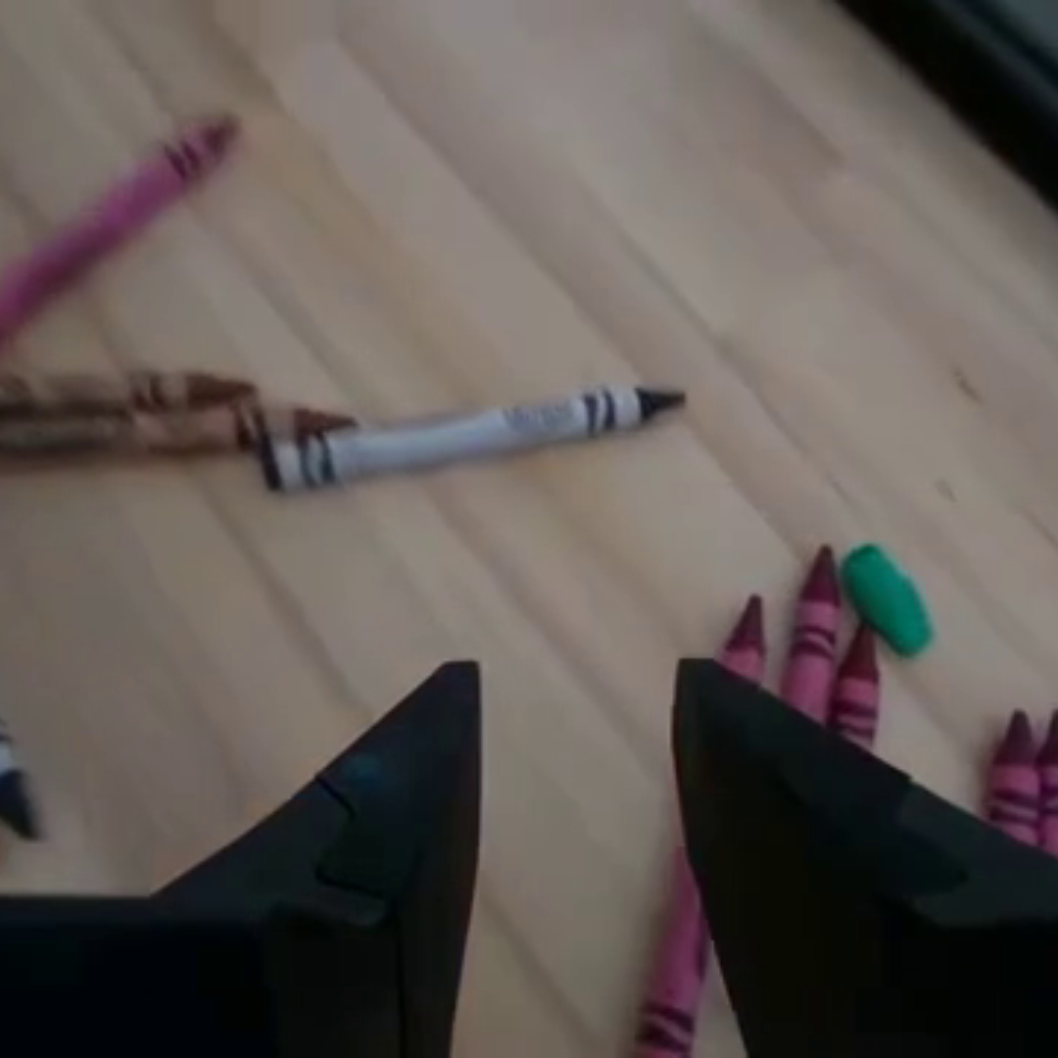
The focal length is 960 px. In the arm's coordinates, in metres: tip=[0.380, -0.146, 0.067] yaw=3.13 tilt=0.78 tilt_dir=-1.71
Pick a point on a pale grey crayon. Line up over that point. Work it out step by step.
Pale grey crayon: pixel (456, 439)
Going straight down, the gripper lands at: (495, 792)
Error right in the picture ≈ -0.009 m
Error up in the picture ≈ 0.071 m
Picture right, in the arm's axes = (cos(yaw), sin(yaw)) = (cos(3.13), sin(3.13)) = (-1.000, 0.012)
Picture up, in the arm's axes = (-sin(yaw), cos(yaw)) = (-0.012, -1.000)
Move = error right × picture right + error up × picture up = -0.009 × (-1.000, 0.012) + 0.071 × (-0.012, -1.000) = (0.008, -0.071) m
New position = tip + move = (0.380, -0.146) + (0.008, -0.071) = (0.388, -0.217) m
Distance to move = √(0.008² + (-0.071)²) = 0.071 m
Lined up before the move (within 0.02 m)? 0.071 ≥ 0.02, so no
